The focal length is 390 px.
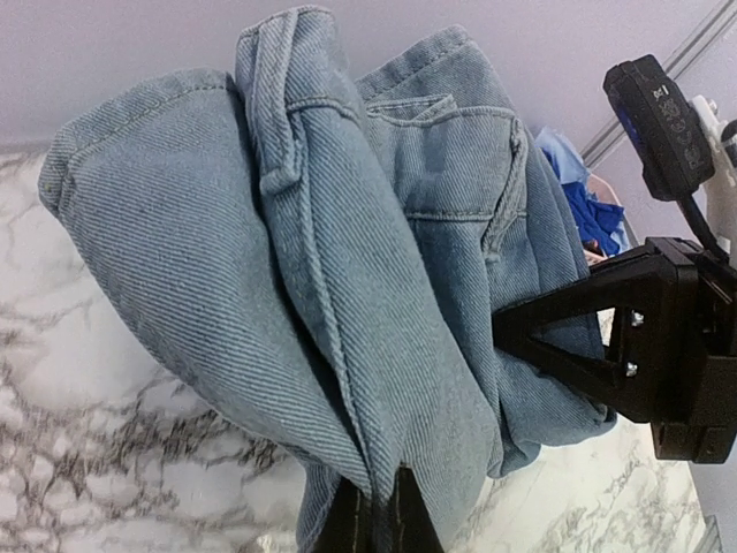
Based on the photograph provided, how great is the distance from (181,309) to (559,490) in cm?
40.9

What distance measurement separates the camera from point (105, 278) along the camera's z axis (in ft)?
0.25

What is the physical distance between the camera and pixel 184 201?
0.262ft

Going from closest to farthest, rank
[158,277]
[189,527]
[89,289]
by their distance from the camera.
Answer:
[158,277] → [189,527] → [89,289]

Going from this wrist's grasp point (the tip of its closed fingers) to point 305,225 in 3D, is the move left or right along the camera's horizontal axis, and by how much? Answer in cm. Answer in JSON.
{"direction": "left", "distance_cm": 1.7}

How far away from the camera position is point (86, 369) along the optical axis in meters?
0.23

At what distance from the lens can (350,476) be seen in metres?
0.08

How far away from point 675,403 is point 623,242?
1.795 ft

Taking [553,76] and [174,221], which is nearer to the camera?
[174,221]

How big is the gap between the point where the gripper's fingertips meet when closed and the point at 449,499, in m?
0.02

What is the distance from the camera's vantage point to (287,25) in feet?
0.30

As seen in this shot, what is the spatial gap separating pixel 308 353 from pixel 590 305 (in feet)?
0.37

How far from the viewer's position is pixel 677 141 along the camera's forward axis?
0.09 metres

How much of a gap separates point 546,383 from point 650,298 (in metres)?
0.07

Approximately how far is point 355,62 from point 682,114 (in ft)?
1.20

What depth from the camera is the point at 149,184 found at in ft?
0.26

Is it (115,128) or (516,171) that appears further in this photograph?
(516,171)

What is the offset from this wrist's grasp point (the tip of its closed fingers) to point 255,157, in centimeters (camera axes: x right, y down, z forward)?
(-3.3, -8.7, 0.4)

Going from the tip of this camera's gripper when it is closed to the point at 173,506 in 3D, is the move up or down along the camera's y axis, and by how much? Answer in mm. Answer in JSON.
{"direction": "down", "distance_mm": 99}

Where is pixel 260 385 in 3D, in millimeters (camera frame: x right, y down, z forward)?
(-24, 21, 78)

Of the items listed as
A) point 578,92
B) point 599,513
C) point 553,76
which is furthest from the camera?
point 578,92

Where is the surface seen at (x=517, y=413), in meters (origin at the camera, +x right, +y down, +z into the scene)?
(0.064, 0.058, 0.160)

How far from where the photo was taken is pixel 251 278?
8.5cm

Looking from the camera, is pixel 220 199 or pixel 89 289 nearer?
pixel 220 199

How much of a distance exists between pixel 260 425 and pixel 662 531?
0.59 m

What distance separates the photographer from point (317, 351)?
0.09 m

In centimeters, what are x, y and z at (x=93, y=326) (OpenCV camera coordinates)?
(-22.0, 3.3, 24.8)
